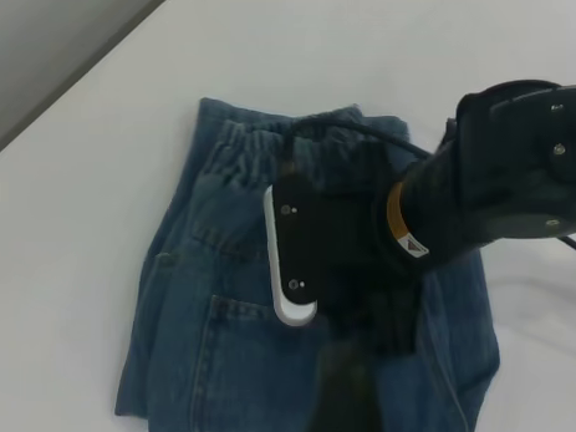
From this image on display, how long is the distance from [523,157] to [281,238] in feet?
0.53

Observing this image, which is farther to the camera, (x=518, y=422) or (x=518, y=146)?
(x=518, y=422)

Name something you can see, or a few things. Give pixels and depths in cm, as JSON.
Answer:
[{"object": "gathered waistband", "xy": [255, 154], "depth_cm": 61.9}]

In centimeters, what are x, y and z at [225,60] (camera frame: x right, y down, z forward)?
(-5.6, -13.9, 68.3)

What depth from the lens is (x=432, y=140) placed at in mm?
659

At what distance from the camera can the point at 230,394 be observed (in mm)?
534

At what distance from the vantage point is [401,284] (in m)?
0.48

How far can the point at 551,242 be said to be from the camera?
62.9cm

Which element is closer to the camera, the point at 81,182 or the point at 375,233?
the point at 375,233

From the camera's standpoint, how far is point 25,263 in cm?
60.6

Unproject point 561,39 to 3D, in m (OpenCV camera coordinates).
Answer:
(0.244, -0.158, 0.703)

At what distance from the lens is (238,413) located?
530mm

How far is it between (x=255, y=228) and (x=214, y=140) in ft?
0.31

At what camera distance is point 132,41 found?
27.12 inches

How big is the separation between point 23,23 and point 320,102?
0.867 ft

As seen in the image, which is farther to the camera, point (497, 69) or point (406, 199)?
point (497, 69)

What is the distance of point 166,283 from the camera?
568 mm

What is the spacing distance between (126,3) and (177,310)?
0.36 metres
